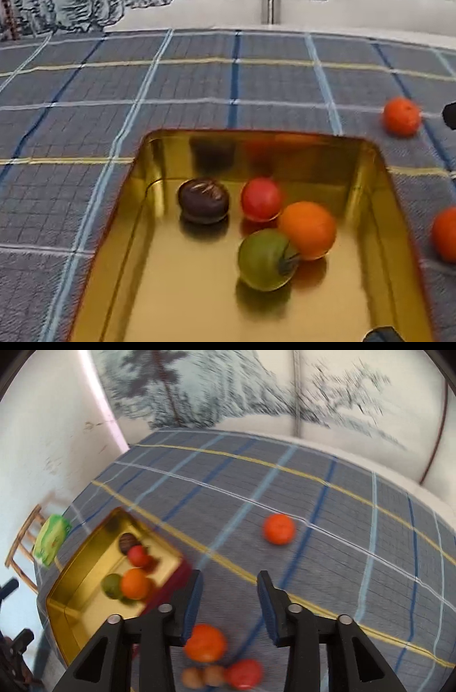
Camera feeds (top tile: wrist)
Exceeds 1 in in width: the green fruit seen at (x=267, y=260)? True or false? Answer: true
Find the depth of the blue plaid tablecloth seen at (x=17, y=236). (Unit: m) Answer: Somewhere near 0.316 m.
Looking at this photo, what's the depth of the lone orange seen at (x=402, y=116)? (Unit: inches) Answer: 14.3 in from the camera.
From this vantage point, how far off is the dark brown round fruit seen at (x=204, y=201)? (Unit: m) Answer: Estimated at 0.299 m.
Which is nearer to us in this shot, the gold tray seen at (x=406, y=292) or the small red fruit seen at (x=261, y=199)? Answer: The gold tray, I think.
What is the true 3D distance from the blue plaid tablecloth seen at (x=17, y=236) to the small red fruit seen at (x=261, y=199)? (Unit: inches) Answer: Approximately 7.3 in.
